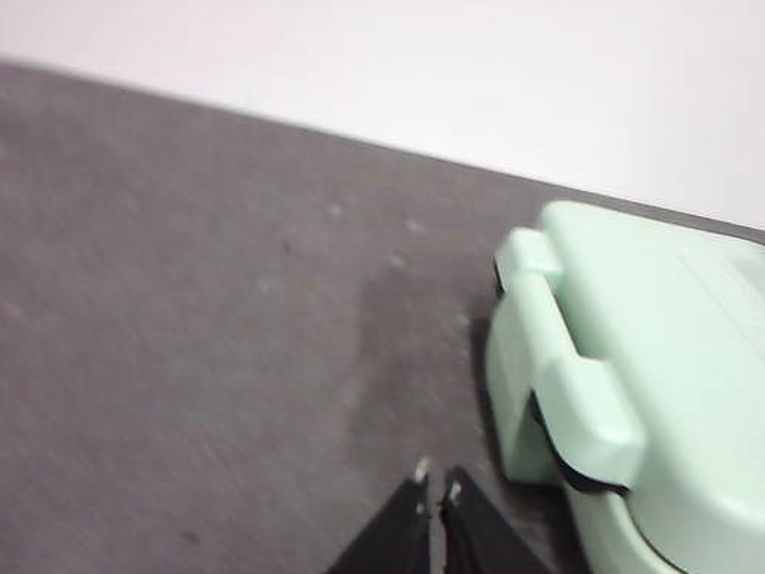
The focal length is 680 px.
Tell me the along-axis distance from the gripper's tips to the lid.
approximately 110 millimetres
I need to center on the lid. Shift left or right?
right
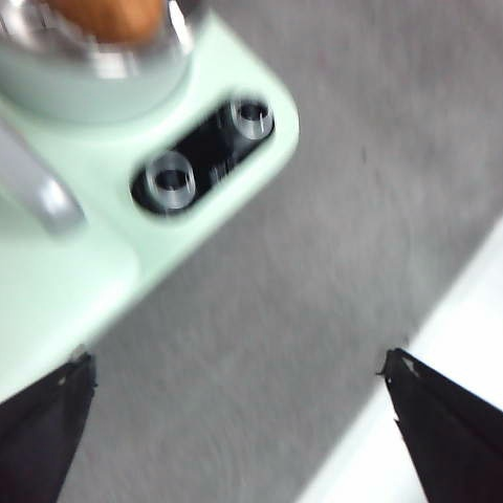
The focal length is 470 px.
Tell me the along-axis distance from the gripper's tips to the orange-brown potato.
approximately 197 millimetres
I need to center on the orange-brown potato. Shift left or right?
left
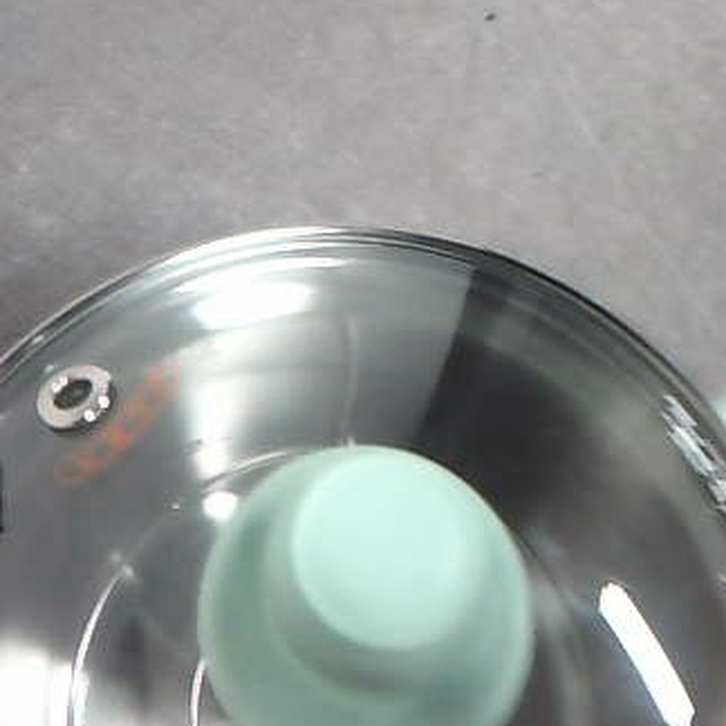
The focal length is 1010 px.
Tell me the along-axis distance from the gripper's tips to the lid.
approximately 77 millimetres
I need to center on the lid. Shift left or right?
left
